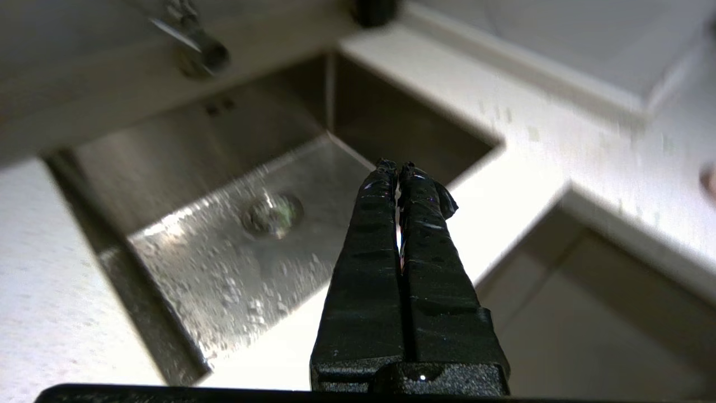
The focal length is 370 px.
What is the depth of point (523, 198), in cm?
45.5
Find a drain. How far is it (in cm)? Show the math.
Location: (274, 211)
Endpoints: (245, 211), (300, 218)
Size in the image = sqrt((300 - 245)**2 + (218 - 211)**2) = 55 px
Actual size ~ 10.9 cm
Distance = focal length * actual size / size in the image = 370 * 10.9 / 55 = 73.3 cm
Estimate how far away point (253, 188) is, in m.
0.736
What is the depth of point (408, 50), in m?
0.691
